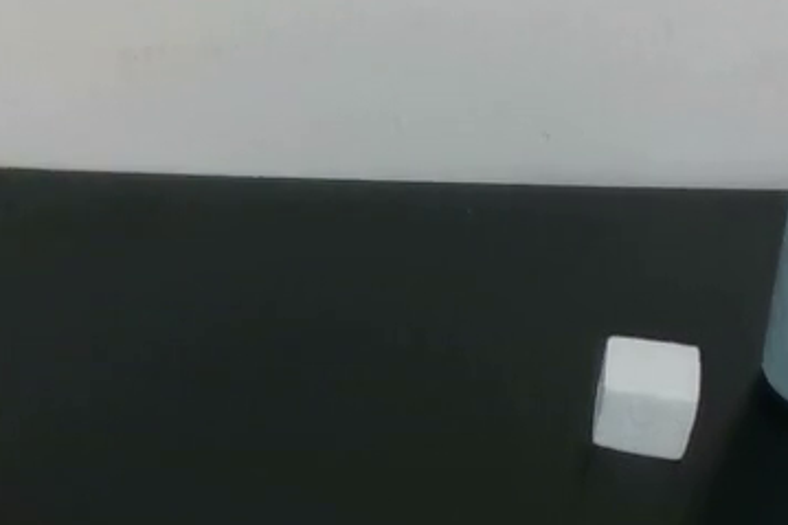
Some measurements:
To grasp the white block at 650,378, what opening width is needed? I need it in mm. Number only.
36
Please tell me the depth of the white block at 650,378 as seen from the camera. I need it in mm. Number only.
487
